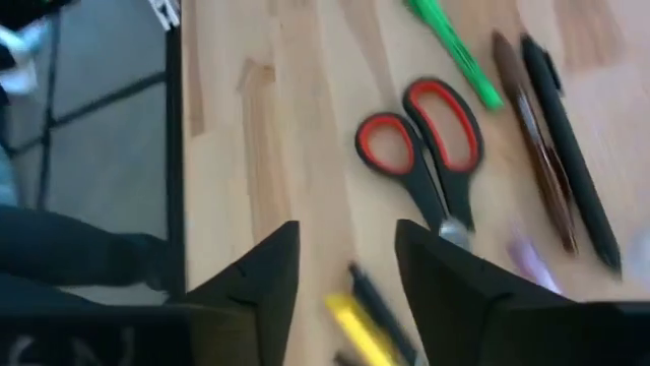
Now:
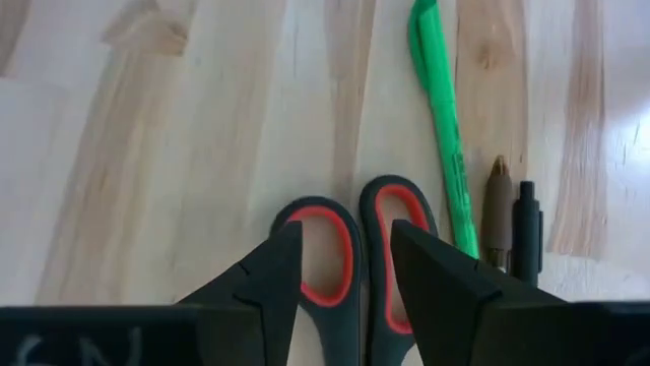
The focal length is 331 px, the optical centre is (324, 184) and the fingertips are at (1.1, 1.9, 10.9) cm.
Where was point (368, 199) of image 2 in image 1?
[408, 101]
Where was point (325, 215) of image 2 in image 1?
[383, 121]
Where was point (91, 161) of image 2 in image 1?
[253, 155]
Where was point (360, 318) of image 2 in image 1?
[429, 171]
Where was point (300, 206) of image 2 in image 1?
[365, 124]
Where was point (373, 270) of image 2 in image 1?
[428, 142]
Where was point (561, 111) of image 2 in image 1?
out of view
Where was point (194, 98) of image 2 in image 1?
[289, 98]
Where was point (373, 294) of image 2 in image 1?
[433, 154]
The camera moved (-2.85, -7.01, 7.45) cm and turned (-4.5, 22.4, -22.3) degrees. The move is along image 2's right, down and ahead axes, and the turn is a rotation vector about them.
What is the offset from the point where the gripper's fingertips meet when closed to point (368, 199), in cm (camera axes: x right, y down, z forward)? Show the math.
Same point in image 1: (408, 101)
Lens distortion: small
With the camera's turn undone = (408, 101) rotated by (4.5, -22.4, 22.3) degrees = (310, 90)
Parallax in y = 90 - 199 = -109 px
Pixels from centre = 90 - 184 = -94 px
Depth = (focal length × move down - pixels from centre × move ahead) / parallax = (331 × (-7.01) - (-94) × 7.45) / (-109) = (-2320.31 - (-700.3)) / (-109) = -1620.01 / (-109) = 14.9 cm
Right of the camera = (x - centre x) × depth / focal length = (368 - 324) × 14.9 / 331 = 2.0 cm
Down from the camera = (y - centre y) × depth / focal length = (199 - 184) × 14.9 / 331 = 0.7 cm
From the fingertips = (right, down, depth) - fingertips = (2.0, 0.7, 14.9) - (1.1, 1.9, 10.9) = (0.9, -1.2, 4.0) cm
Between the fingers? no
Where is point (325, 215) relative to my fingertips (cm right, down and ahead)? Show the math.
Same point in image 1: (383, 121)
Lens distortion: small
With the camera's turn undone = (383, 121) rotated by (4.5, -22.4, 22.3) degrees = (280, 97)
Parallax in y = 97 - 215 = -118 px
Pixels from centre = 97 - 184 = -87 px
Depth = (focal length × move down - pixels from centre × move ahead) / parallax = (331 × (-7.01) - (-87) × 7.45) / (-118) = (-2320.31 - (-648.15)) / (-118) = -1672.16 / (-118) = 14.2 cm
Right of the camera = (x - centre x) × depth / focal length = (325 - 324) × 14.2 / 331 = 0.0 cm
Down from the camera = (y - centre y) × depth / focal length = (215 - 184) × 14.2 / 331 = 1.3 cm
From the fingertips = (right, down, depth) - fingertips = (0.0, 1.3, 14.2) - (1.1, 1.9, 10.9) = (-1.1, -0.6, 3.3) cm
Between the fingers? no
